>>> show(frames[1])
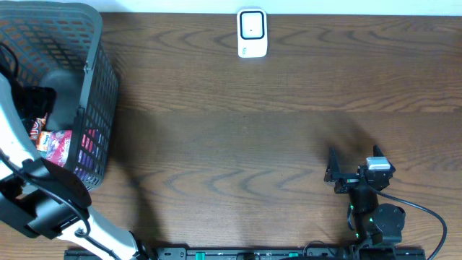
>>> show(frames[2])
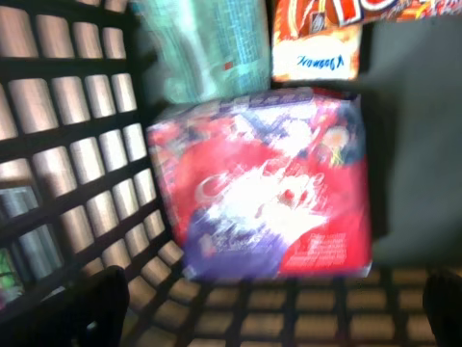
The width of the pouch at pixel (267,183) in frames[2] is 13 cm.
